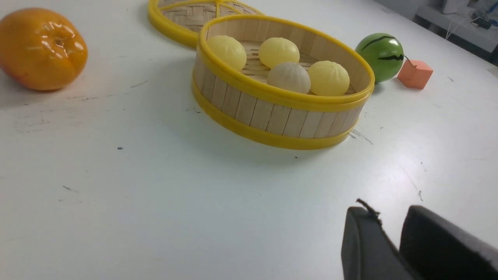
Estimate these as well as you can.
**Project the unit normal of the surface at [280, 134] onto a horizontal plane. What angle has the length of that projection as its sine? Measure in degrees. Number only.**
88

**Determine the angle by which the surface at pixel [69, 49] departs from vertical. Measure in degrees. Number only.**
35

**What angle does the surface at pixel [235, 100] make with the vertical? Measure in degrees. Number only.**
0

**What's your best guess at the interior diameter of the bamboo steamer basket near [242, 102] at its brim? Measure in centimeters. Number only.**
20.9

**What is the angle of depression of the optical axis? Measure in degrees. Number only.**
37

